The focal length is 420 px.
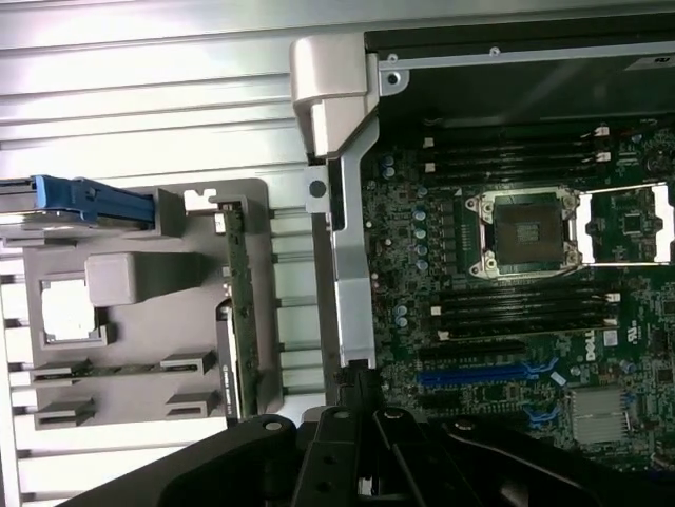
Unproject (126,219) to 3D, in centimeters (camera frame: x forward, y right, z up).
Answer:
(29.0, -14.8, 2.8)

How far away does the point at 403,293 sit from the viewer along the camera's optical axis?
1.159ft

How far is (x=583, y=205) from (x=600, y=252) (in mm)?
45

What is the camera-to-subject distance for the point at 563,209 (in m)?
0.349

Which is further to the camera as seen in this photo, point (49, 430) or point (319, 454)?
point (49, 430)

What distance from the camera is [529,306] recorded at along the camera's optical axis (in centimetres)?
35.2

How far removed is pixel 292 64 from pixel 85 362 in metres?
0.314

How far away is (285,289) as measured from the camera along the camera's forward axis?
372 mm

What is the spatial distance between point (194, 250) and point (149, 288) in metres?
0.122

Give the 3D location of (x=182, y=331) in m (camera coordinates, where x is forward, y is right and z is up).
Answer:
(0.367, -0.136, -0.064)

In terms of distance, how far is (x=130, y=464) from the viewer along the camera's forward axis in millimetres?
378

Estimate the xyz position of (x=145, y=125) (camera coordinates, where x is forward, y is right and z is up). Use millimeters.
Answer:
(371, -172, 120)

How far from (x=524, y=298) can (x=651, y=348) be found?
0.120 m

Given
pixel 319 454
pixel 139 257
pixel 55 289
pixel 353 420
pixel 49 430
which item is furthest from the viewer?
pixel 49 430

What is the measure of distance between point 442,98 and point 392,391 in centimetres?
23.5

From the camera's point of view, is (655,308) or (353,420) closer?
(353,420)

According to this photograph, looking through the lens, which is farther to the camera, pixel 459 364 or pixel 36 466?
pixel 36 466

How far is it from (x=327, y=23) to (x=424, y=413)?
35.1cm

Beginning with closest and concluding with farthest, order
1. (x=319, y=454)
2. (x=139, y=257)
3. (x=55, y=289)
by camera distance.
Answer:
(x=319, y=454), (x=139, y=257), (x=55, y=289)

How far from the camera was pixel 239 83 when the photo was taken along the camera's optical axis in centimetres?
36.8

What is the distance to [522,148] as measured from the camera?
0.349m

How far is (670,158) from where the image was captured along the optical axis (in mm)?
350

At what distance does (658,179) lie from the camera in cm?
34.9
